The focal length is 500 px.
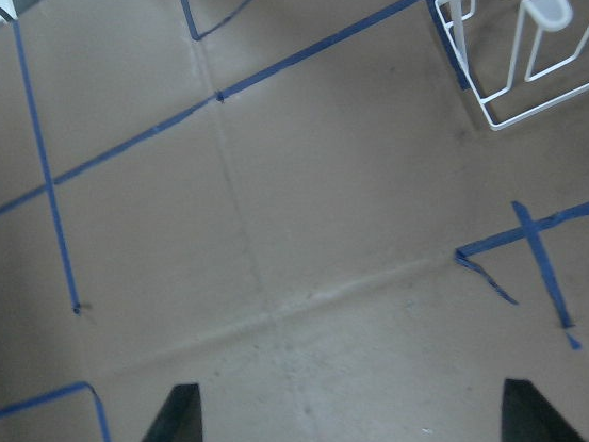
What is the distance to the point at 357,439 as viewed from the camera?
17.78 inches

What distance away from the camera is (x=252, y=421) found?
1.615 feet

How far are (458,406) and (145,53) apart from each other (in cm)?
49.6

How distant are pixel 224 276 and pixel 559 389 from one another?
0.322 metres

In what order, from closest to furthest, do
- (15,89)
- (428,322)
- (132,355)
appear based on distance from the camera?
(428,322) < (132,355) < (15,89)

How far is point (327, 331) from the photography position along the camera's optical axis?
18.50 inches

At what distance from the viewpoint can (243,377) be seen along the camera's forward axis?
49.9cm

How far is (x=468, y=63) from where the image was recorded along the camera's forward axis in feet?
1.440

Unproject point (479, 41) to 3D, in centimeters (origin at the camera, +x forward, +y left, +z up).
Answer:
(43.7, -16.6, 16.2)

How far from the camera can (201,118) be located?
542mm

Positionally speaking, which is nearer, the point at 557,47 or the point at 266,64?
the point at 557,47

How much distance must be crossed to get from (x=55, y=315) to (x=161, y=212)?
0.188 metres

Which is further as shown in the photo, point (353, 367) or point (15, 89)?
point (15, 89)

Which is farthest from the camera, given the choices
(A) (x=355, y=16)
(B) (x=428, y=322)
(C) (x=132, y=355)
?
(C) (x=132, y=355)

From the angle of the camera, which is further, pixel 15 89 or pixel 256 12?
pixel 15 89

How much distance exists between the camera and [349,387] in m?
0.458

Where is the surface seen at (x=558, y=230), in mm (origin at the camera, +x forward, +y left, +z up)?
(401, -218, -8)

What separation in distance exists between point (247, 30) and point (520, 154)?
30.5cm

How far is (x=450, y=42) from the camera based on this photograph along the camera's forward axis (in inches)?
17.55

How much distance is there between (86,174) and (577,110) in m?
0.521

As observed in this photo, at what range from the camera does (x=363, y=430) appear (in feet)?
1.476

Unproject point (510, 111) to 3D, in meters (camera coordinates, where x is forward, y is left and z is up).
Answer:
(0.422, -0.187, 0.095)

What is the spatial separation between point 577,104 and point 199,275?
39.0 cm
